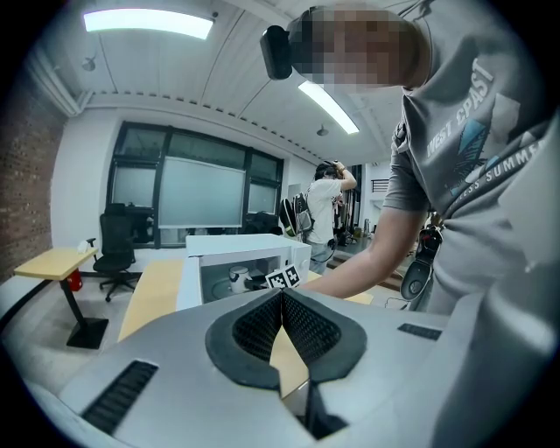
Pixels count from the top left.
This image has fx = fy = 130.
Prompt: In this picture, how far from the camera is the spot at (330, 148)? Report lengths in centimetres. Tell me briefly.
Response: The camera is separated from the spot at (330, 148) by 304.8 cm.

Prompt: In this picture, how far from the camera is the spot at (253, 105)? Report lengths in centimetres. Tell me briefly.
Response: The camera is separated from the spot at (253, 105) by 177.1 cm.

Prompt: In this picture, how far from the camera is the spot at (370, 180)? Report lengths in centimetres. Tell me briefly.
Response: The camera is separated from the spot at (370, 180) by 530.7 cm.

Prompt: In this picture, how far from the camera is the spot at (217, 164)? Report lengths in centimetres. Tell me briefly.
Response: The camera is separated from the spot at (217, 164) by 246.9 cm.

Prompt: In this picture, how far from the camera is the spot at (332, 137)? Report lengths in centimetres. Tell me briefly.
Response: The camera is separated from the spot at (332, 137) by 255.5 cm.

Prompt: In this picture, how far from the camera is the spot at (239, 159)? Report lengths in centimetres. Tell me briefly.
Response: The camera is separated from the spot at (239, 159) by 278.5 cm.

